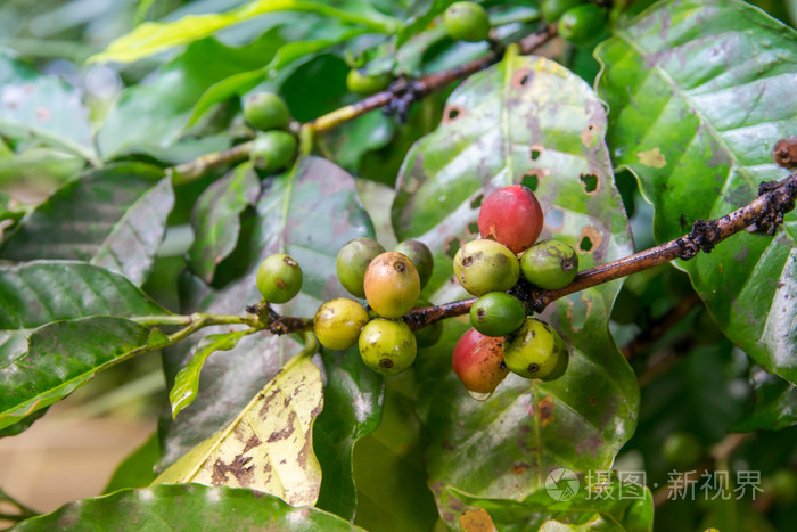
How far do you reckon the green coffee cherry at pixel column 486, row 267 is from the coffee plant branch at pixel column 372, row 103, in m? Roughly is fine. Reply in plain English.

Between the green coffee cherry at pixel column 486, row 267 and the coffee plant branch at pixel column 372, row 103, the distance is 0.10m.

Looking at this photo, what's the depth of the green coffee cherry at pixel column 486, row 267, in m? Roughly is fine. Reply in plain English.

The green coffee cherry at pixel column 486, row 267 lies at roughly 0.19m from the camera.

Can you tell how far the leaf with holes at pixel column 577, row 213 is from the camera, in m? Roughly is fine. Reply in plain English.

The leaf with holes at pixel column 577, row 213 has a depth from the camera of 0.22m.

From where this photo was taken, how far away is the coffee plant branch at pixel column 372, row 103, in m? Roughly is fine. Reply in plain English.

In camera coordinates, the coffee plant branch at pixel column 372, row 103 has a depth of 0.28m.

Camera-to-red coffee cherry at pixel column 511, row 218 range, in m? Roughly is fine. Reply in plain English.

Measured from the camera, the red coffee cherry at pixel column 511, row 218 is 0.20m away.

